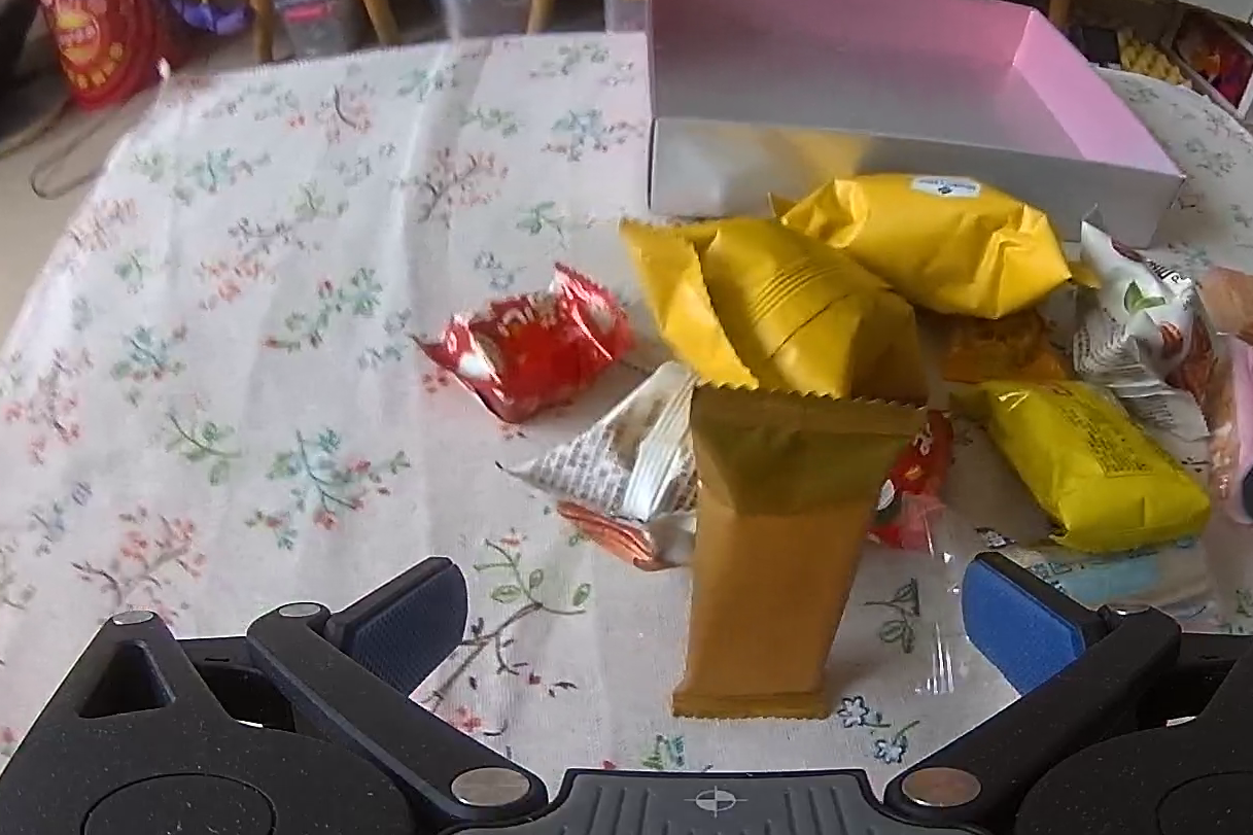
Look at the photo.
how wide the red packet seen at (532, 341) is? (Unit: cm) Roughly 4.0 cm.
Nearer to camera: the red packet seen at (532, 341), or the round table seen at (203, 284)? The closer one is the red packet.
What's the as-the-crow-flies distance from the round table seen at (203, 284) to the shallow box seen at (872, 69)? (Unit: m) Estimated: 0.379 m.
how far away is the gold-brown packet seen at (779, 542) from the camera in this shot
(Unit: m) Close to 0.151 m.
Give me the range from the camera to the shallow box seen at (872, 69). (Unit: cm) The camera is 43.0 cm from the shallow box seen at (872, 69).
